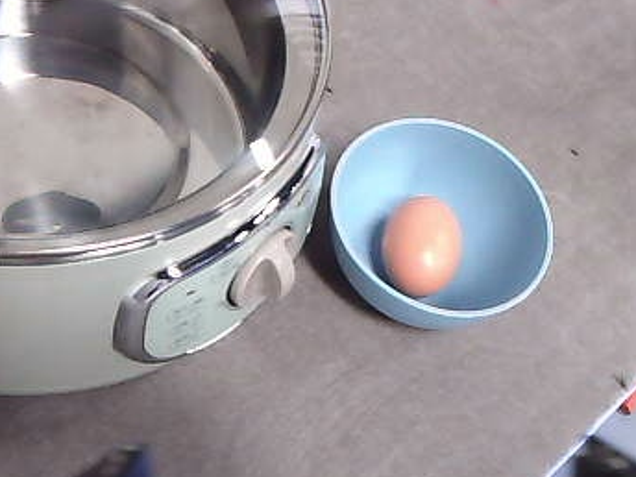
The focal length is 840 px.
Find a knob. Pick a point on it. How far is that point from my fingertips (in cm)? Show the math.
Where the fingertips would meet: pixel (362, 466), depth: about 13.3 cm
Knob: pixel (265, 278), depth: about 33.9 cm
Forward = object depth - fingertip depth = 33.9 - 13.3 = 20.6 cm
Right of the fingertips: about -4.0 cm
Down from the fingertips: about -3.5 cm
Straight-line distance = sqrt(forward^2 + right^2 + down^2) = sqrt(20.6^2 + (-4.0)^2 + (-3.5)^2) = 21.3 cm
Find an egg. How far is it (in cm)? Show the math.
Position in the image: (420, 235)
Edge pixels: (383, 246), (461, 246)
Span in pixels = 461 - 383 = 78 px
Actual span: about 4.2 cm
Depth = focal length * actual span / span in pixels = 840 * 4.2 / 78 = 45.2 cm
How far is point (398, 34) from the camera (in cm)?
55.4
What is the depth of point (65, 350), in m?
0.322
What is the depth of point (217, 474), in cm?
39.2
